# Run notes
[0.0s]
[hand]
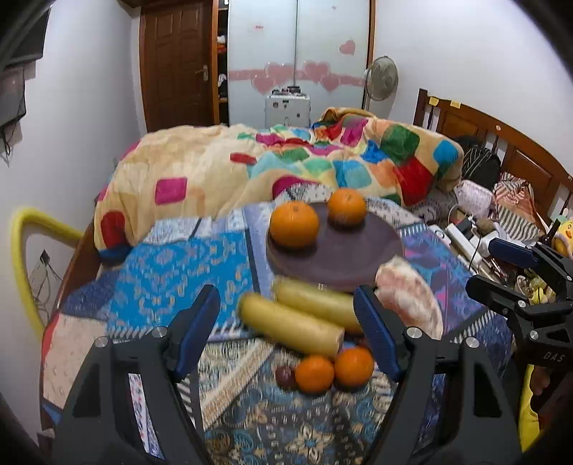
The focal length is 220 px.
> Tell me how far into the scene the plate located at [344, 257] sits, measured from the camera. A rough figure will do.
11 in
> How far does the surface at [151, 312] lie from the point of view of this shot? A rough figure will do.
9 in
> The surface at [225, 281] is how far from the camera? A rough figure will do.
10 in
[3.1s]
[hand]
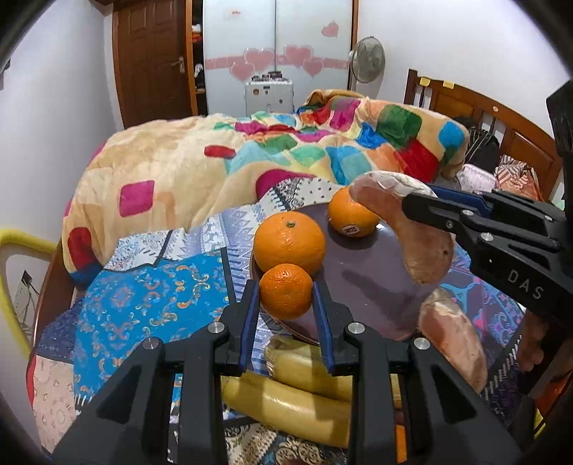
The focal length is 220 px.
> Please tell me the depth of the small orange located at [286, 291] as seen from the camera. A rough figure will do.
5 in
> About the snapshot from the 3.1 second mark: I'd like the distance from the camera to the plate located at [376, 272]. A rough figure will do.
8 in
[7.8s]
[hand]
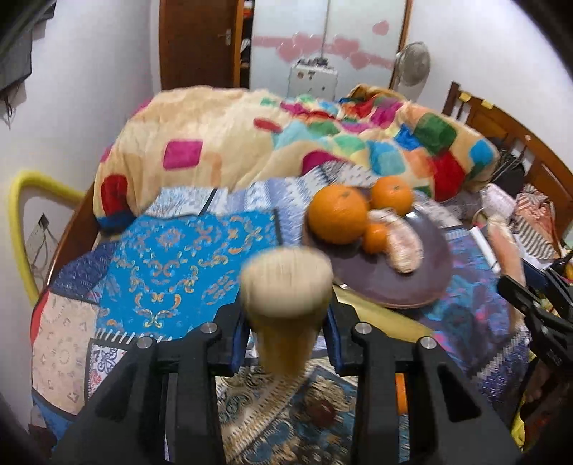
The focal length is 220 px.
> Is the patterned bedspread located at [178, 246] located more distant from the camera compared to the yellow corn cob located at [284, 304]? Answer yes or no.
Yes
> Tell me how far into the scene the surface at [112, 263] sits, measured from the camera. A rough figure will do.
8 in
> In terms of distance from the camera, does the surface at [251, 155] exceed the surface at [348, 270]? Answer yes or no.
Yes
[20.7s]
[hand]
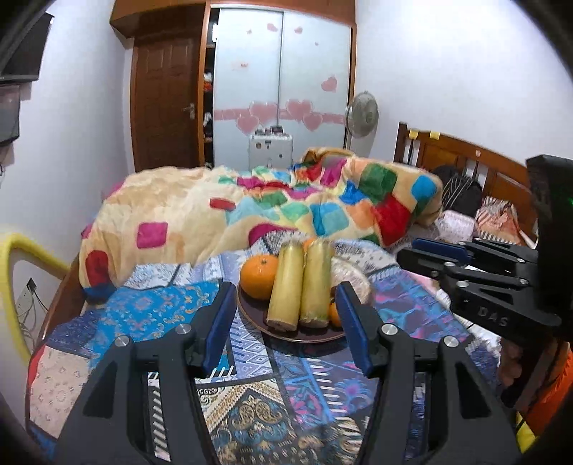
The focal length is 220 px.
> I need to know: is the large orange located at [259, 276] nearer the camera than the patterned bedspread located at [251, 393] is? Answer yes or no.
No
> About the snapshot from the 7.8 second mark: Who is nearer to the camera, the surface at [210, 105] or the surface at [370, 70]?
The surface at [210, 105]
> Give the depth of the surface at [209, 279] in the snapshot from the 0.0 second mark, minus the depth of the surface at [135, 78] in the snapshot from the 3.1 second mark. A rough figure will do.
-48 in
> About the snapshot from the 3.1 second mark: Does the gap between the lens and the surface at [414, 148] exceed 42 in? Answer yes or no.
No
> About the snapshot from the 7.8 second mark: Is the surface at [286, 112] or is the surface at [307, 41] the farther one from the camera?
The surface at [307, 41]
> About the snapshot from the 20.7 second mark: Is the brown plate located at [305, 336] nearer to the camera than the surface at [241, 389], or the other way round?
The surface at [241, 389]
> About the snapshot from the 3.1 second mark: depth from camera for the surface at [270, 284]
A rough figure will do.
5 in
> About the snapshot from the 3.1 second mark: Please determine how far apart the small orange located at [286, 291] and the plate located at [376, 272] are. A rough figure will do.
5 in
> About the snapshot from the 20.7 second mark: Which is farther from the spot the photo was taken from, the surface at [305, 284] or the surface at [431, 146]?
The surface at [431, 146]
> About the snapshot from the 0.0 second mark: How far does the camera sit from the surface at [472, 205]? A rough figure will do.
28 in
